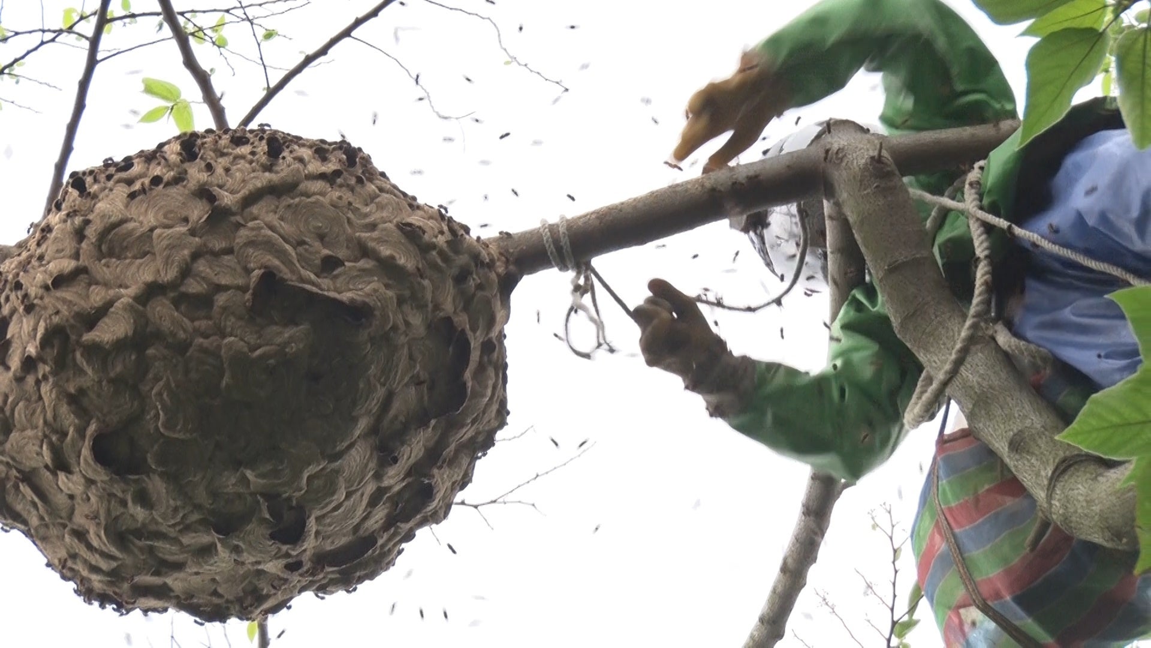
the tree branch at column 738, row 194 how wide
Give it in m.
0.06 m

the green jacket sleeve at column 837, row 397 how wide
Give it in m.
0.21 m

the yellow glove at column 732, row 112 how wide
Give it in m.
0.10 m

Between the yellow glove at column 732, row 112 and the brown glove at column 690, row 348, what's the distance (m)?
0.34 m

